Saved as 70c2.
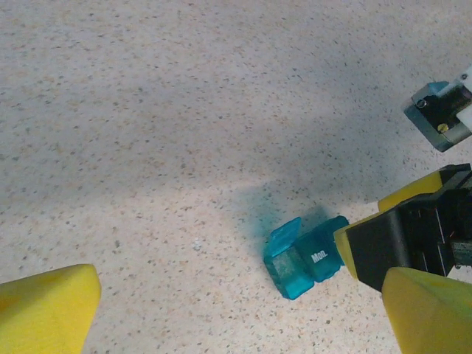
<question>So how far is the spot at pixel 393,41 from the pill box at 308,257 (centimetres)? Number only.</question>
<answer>32.3</answer>
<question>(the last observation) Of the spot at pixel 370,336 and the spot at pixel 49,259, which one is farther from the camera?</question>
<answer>spot at pixel 370,336</answer>
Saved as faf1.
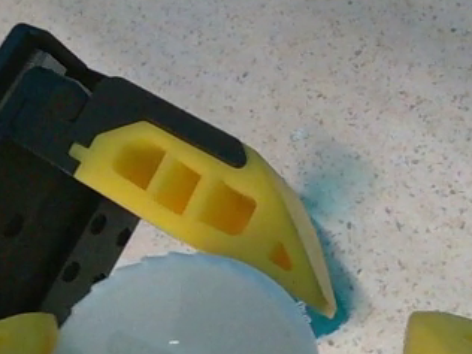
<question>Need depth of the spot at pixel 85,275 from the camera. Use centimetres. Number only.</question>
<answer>18.0</answer>
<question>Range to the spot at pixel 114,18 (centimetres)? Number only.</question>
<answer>50.1</answer>
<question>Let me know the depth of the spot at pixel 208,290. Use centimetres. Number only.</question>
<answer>8.6</answer>
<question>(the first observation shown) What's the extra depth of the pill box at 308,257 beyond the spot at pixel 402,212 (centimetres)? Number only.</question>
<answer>7.7</answer>
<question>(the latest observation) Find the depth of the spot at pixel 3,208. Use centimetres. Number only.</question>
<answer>14.7</answer>
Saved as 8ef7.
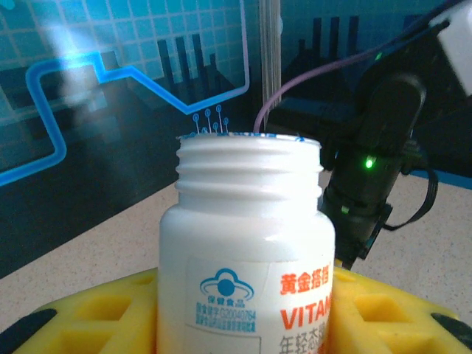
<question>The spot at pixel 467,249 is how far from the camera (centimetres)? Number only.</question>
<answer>41.5</answer>
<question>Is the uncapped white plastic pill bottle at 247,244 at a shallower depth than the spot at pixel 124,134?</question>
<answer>yes</answer>
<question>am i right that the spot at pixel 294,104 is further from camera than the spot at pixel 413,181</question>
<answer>no</answer>
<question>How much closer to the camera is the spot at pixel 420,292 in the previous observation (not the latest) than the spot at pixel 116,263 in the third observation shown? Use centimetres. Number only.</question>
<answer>9.6</answer>
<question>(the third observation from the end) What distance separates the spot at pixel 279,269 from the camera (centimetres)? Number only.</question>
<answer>23.8</answer>
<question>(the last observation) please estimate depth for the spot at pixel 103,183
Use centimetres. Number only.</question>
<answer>53.6</answer>
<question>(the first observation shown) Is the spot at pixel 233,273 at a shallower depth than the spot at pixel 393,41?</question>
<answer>yes</answer>
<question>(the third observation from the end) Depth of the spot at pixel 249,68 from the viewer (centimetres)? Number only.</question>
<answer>30.9</answer>
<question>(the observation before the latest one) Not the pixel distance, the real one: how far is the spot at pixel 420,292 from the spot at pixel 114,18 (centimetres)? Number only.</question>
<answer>33.2</answer>
